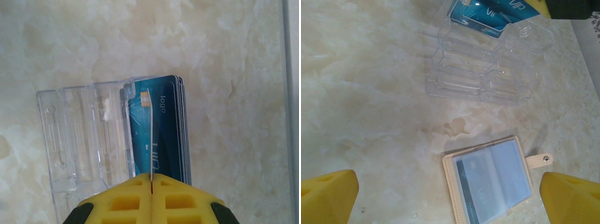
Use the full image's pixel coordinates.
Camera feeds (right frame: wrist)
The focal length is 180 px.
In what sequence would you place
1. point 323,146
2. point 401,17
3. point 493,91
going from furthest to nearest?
point 493,91
point 401,17
point 323,146

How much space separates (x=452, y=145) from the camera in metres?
0.262

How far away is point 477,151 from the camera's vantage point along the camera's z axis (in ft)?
0.907

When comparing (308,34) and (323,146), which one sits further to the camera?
(308,34)

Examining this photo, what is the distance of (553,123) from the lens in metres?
0.415

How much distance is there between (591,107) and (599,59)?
0.242 meters

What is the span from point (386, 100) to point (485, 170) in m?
0.172

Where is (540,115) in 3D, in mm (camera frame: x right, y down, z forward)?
(202, 4, 397)

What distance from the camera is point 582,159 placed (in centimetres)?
43.6

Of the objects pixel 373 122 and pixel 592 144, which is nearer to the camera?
pixel 373 122

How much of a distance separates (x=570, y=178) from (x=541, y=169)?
0.304m

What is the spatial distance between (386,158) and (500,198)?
177mm

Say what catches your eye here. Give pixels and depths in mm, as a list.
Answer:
- tan card holder (487, 186): 266 mm
- dark card (471, 179): 256 mm

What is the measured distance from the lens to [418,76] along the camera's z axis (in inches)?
10.45

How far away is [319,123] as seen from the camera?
188 mm

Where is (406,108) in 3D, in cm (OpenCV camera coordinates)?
(-5.4, -0.7, 24.2)

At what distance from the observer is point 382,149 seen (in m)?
0.212

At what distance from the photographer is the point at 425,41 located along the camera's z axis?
0.956 ft
